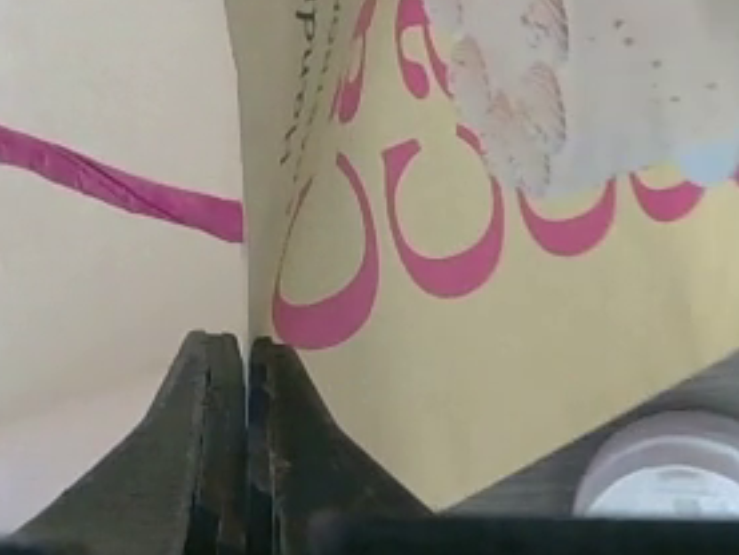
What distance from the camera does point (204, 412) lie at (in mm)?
109

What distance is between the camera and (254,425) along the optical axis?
10.8 cm

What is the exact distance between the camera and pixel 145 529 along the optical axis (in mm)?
79

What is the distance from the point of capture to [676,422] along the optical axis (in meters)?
0.41

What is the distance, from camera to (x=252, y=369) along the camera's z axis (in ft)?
0.41

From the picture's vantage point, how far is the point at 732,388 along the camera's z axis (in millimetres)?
411

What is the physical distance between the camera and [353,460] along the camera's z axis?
9.7 centimetres

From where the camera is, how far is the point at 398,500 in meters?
0.09

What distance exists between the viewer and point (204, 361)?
0.418 feet
